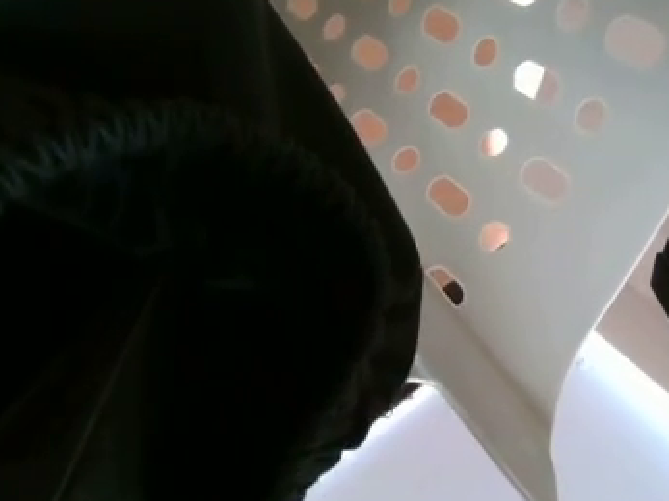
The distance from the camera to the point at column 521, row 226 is 12 in.
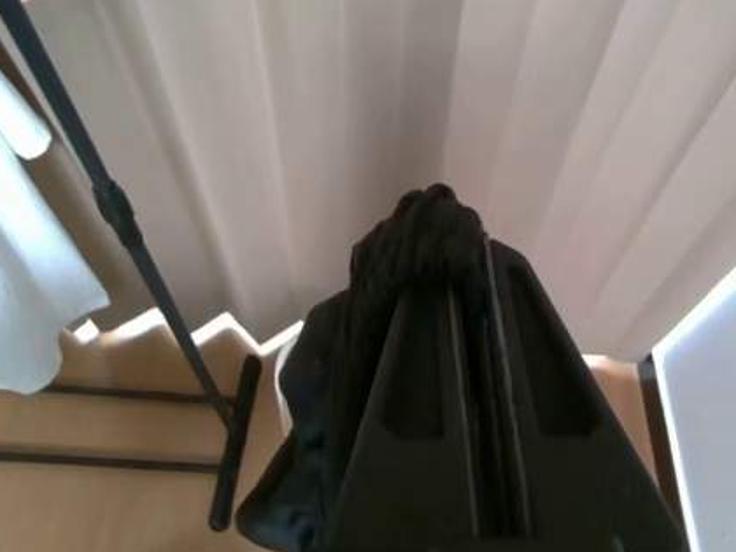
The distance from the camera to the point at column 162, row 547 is 49 in.
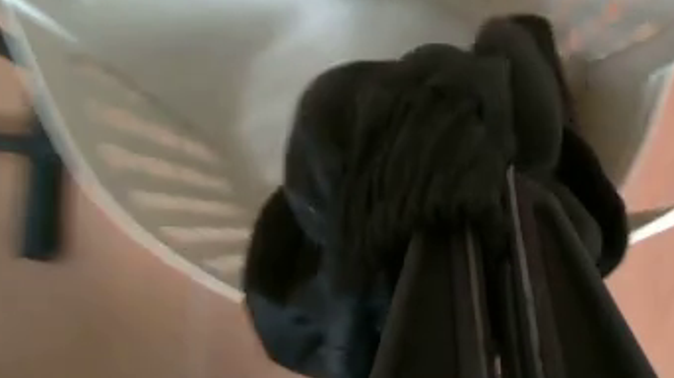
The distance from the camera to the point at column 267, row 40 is 29 in.
